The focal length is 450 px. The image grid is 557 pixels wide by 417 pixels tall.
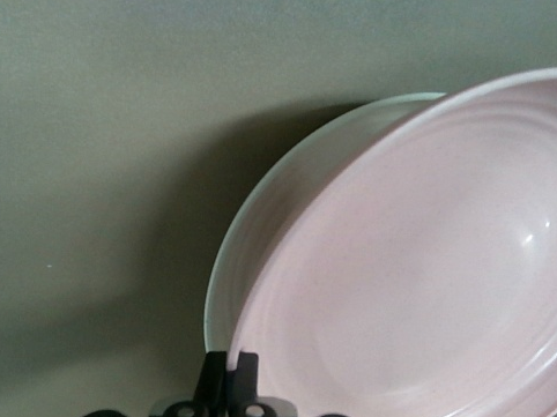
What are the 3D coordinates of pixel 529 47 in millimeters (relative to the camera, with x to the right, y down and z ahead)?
(124, -79, 228)

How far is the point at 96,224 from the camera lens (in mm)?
185

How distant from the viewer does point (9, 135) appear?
164mm

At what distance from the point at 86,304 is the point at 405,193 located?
0.476 ft

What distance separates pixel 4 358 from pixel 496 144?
22.5cm

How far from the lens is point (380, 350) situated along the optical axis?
8.36 inches

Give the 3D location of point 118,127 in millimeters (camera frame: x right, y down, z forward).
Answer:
(-63, -32, 176)

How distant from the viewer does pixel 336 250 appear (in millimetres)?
180

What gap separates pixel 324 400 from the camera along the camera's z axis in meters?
0.21

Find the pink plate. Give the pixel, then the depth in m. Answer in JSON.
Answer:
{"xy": [439, 280], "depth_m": 0.205}

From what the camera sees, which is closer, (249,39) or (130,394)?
(249,39)

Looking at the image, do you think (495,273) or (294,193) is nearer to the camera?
(294,193)

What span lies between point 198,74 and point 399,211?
0.319ft

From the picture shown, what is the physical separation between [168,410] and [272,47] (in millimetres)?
141

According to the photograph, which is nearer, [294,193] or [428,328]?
[294,193]

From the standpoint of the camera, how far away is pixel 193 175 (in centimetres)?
19.2

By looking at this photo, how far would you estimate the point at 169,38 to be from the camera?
171mm

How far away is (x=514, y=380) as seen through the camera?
9.04 inches
